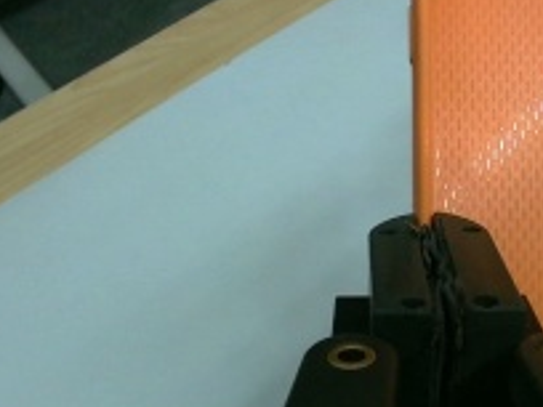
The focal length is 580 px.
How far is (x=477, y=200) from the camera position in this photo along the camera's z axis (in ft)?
0.440

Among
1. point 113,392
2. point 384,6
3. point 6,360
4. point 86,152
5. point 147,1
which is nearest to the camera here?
point 113,392

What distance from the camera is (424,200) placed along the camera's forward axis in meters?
0.117

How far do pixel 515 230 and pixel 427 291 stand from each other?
61 mm

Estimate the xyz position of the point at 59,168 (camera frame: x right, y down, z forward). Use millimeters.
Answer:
(-123, -20, 369)

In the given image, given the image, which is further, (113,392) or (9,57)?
(9,57)

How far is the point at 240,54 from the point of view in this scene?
0.405 m

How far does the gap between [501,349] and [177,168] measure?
0.958 feet

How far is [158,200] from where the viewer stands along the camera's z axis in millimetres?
337

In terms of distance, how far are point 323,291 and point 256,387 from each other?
0.055 metres

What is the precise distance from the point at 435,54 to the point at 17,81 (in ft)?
4.913

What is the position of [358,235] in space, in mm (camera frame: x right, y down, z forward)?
(45, 17, 294)

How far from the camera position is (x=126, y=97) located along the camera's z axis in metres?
0.429

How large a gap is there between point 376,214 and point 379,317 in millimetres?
227

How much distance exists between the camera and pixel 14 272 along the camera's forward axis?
32.5cm

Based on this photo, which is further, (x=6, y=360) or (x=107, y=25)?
(x=107, y=25)

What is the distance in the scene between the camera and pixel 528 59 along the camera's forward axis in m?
0.144

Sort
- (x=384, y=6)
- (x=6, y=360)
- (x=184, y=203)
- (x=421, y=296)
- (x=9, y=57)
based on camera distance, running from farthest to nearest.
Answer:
(x=9, y=57) > (x=384, y=6) > (x=184, y=203) > (x=6, y=360) > (x=421, y=296)

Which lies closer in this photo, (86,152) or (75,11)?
(86,152)

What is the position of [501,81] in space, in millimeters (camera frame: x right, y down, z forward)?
(59, -31, 142)

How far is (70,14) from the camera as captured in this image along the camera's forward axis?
66.37 inches

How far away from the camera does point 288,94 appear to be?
37.0cm
